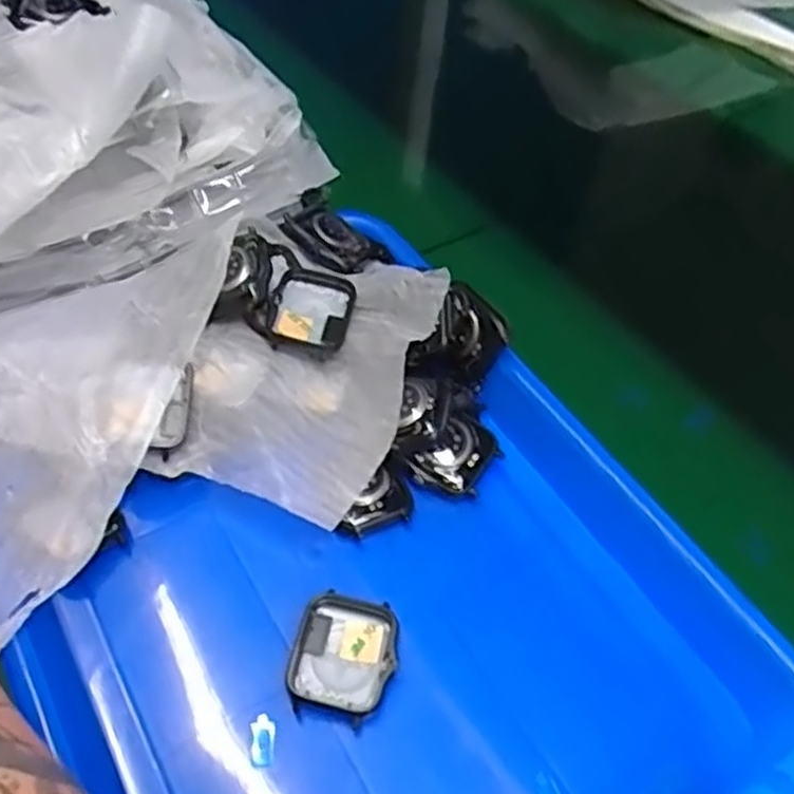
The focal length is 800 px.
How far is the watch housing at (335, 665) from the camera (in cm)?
31.0
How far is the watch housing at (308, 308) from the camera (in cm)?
38.2
